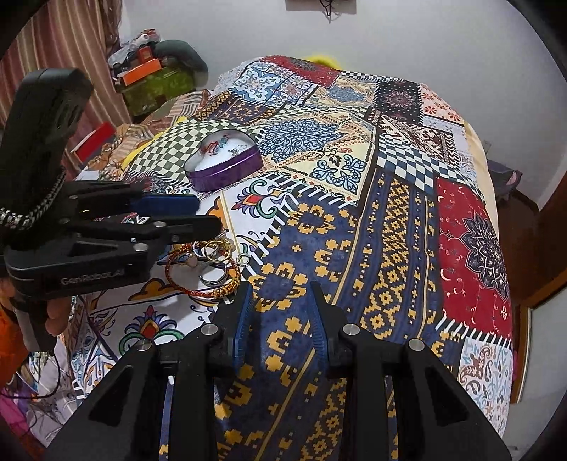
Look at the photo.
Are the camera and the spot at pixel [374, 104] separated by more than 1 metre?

No.

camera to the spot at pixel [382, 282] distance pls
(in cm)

13.9 centimetres.

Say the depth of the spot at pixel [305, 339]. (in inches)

4.4 inches.

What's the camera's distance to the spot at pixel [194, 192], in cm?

27.7 centimetres.

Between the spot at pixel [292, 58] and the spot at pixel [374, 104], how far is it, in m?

0.347 metres.

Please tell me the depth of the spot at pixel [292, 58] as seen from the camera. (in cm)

59.4 centimetres.

